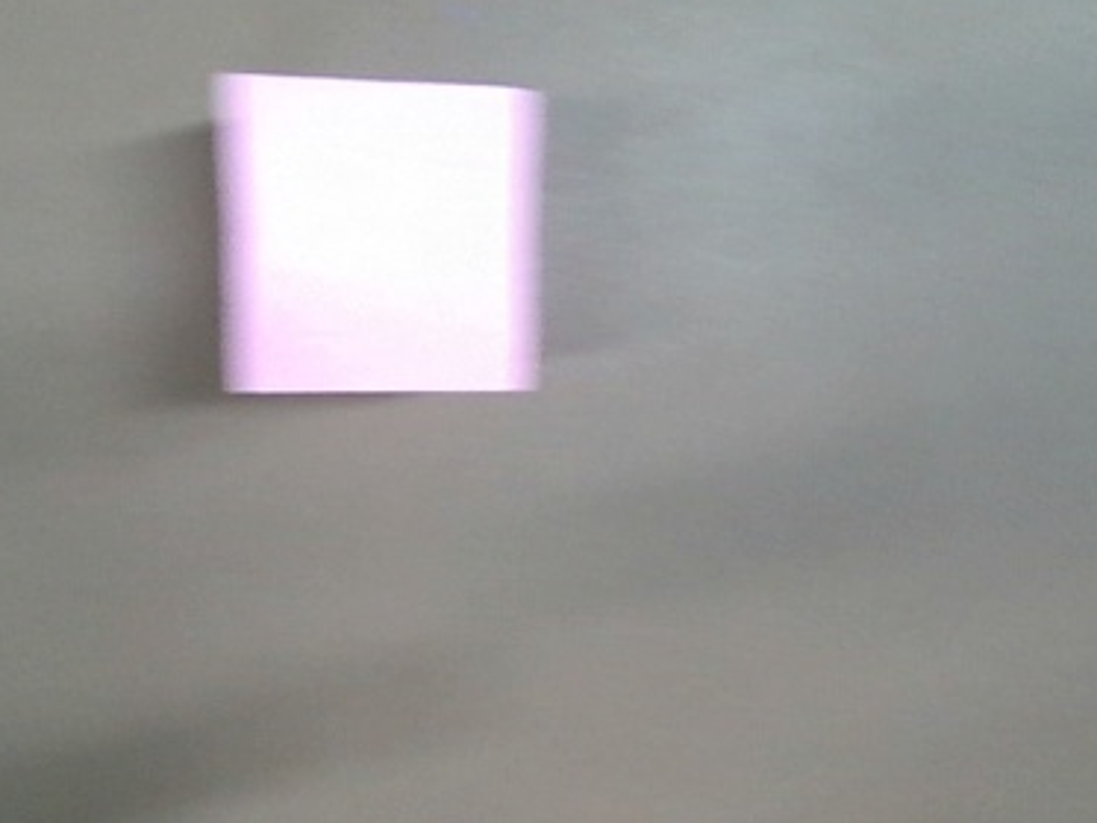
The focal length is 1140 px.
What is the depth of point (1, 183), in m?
0.265
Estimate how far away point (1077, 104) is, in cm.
32.1
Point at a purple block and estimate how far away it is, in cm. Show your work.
Location: (380, 201)
Edges: (376, 83), (376, 389)
Span in the image = 389 - 83 = 306 px
Actual span ≈ 6.0 cm
Depth = focal length · actual span / span in the image = 1140 · 6.0 / 306 = 22.4 cm
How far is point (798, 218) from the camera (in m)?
0.310
